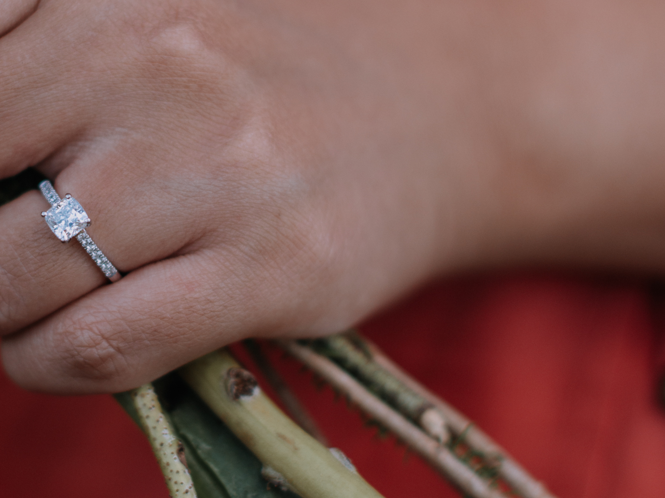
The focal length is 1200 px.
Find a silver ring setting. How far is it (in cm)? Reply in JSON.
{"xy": [73, 226], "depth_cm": 17.2}
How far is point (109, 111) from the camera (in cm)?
17.4
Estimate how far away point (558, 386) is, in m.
0.238
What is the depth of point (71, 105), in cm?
17.3
